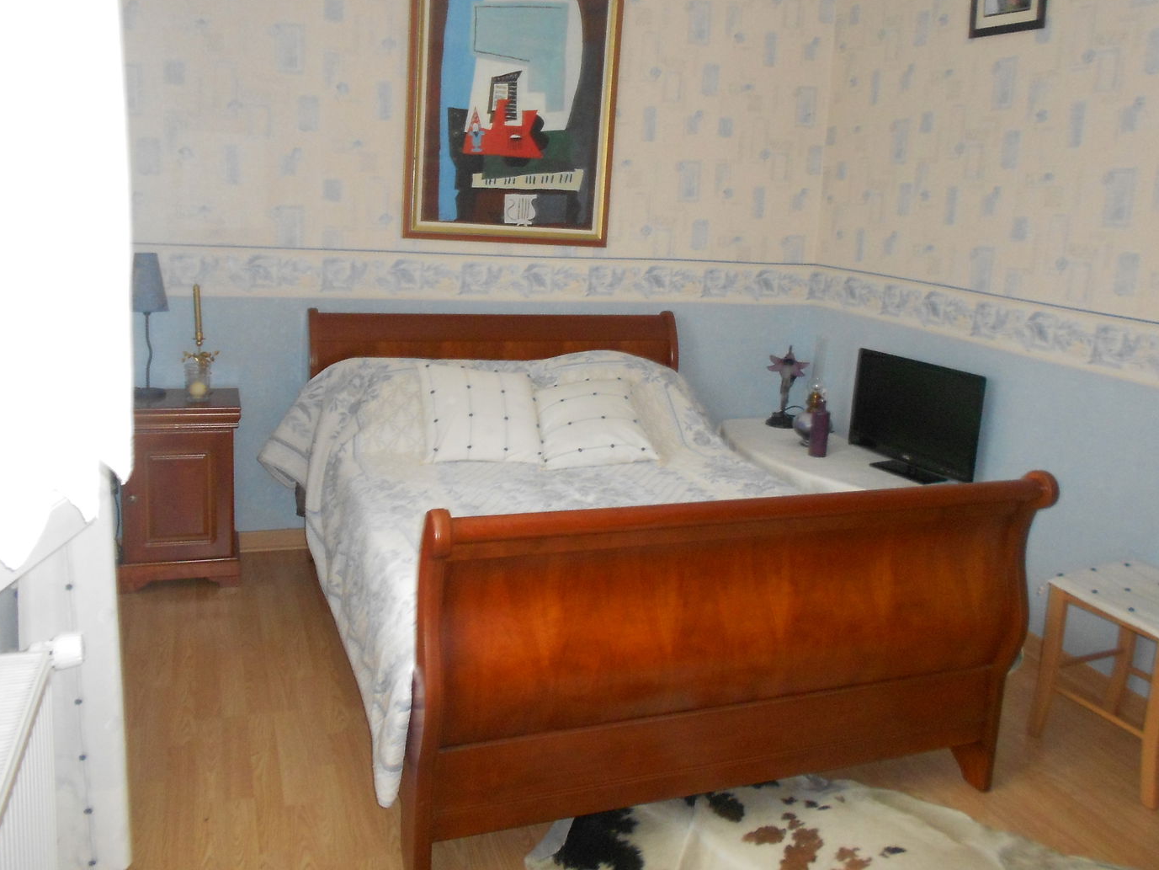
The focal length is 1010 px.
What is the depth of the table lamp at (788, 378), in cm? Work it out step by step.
Edges: (790, 346), (780, 428)
Real size ≈ 36.3 cm
Size in the image = √((790 − 780)² + (428 − 346)²) = 83 px
Distance = focal length × real size / size in the image = 1010 × 36.3 / 83 = 441.7 cm
